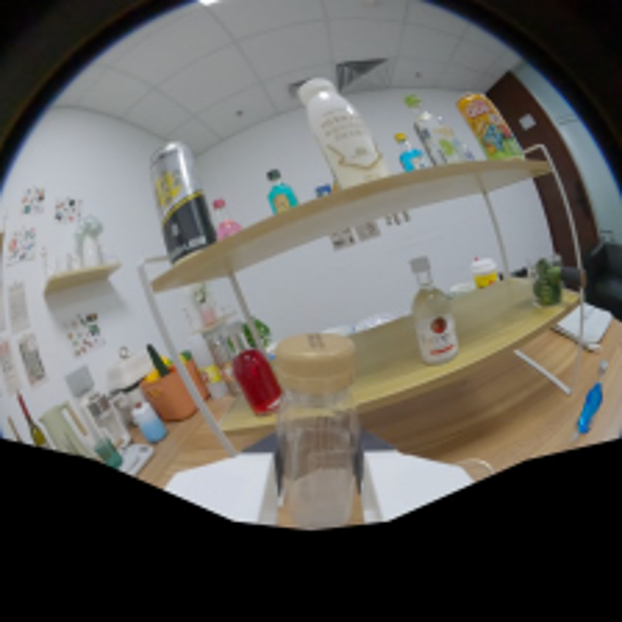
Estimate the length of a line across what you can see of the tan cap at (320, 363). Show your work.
Real size ~ 2.9 cm
Opposite edges: (276, 363), (354, 363)
Apparent size = 354 - 276 = 78 px
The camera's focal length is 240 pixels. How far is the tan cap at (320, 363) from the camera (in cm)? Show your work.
Depth = focal length * real size / apparent size = 240 * 2.9 / 78 = 8.9 cm
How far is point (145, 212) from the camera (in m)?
1.14
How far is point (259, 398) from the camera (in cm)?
22.9
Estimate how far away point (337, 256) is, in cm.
198.3
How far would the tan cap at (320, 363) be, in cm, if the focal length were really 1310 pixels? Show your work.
Depth = focal length * real size / apparent size = 1310 * 2.9 / 78 = 48.7 cm
